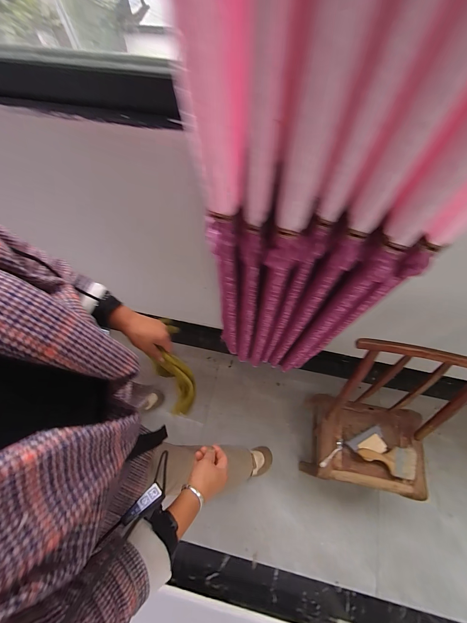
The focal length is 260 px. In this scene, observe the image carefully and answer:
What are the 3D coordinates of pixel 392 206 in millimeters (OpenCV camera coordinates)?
(171, -113, 278)

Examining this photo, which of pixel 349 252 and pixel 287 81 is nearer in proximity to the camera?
pixel 287 81

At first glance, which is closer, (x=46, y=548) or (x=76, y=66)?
(x=46, y=548)

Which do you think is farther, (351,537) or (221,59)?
(351,537)

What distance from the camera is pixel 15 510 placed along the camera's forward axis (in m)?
0.164

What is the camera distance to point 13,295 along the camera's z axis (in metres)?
0.199

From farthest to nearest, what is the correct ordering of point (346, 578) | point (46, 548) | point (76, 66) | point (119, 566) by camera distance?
1. point (346, 578)
2. point (76, 66)
3. point (119, 566)
4. point (46, 548)

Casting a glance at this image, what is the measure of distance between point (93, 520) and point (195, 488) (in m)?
0.279

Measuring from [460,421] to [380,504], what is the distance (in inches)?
21.37

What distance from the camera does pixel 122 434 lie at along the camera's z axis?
0.264 meters

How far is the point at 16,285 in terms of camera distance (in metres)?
0.205

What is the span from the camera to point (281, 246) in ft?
1.128

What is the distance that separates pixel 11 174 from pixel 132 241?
1.007 feet

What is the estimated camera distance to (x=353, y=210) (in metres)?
0.303

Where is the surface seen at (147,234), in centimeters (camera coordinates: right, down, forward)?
(-26.2, -23.4, 79.2)

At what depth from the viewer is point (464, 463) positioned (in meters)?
1.089

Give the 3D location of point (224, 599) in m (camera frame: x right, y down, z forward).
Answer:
(-0.035, 1.078, 0.969)

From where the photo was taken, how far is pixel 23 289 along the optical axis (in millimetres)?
208

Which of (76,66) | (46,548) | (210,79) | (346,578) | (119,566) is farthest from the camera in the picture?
(346,578)

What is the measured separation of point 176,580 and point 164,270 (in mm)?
1214

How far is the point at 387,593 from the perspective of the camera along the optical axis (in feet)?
3.219

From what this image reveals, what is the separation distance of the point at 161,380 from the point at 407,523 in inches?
49.18

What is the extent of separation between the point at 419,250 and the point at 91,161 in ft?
2.080
